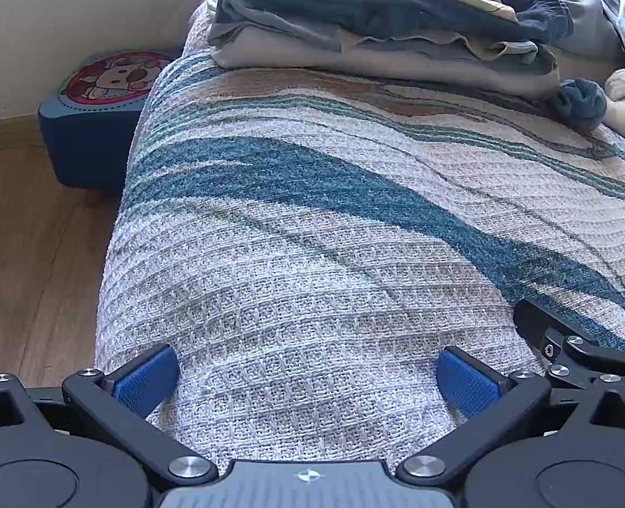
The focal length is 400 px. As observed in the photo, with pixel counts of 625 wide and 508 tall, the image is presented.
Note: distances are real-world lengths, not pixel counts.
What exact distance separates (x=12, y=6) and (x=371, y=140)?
0.813 m

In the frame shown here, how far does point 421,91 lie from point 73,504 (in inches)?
11.92

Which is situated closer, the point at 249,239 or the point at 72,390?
the point at 72,390

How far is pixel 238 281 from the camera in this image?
154mm

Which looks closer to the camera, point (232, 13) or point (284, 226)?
point (284, 226)

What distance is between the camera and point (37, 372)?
472mm

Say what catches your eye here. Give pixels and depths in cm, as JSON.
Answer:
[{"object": "blue stool", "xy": [99, 123], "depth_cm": 50.8}, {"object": "waffle-weave bedspread", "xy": [345, 229], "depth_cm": 17.1}]

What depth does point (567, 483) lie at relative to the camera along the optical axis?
0.154ft

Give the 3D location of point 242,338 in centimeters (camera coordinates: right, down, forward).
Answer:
(-2.5, 3.0, 14.1)

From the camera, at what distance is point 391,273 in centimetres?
16.1

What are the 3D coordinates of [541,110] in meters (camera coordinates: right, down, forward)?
(0.203, -0.127, 0.296)

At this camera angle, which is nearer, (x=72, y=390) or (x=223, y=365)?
(x=72, y=390)

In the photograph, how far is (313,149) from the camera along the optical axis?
19.8 centimetres

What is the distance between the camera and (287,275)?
156 mm

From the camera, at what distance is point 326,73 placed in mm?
266

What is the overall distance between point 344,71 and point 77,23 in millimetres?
651

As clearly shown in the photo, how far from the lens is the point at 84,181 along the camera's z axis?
59.9 cm

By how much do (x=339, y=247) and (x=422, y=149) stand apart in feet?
0.329
